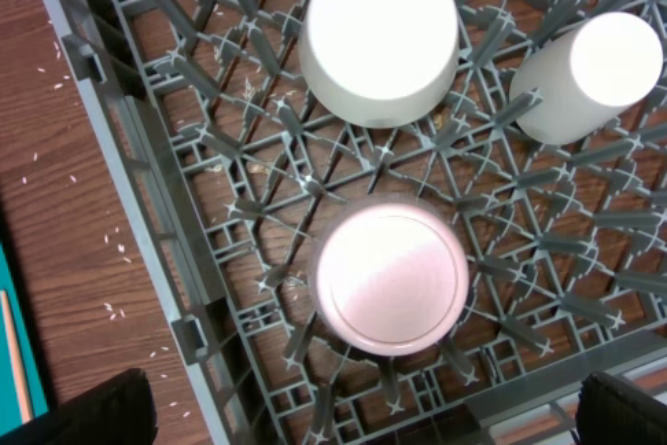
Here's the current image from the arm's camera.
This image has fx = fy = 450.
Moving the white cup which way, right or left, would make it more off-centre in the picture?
right
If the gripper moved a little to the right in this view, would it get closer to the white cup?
yes
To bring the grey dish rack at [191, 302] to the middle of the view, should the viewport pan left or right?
left
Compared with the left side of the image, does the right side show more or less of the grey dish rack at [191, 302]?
less
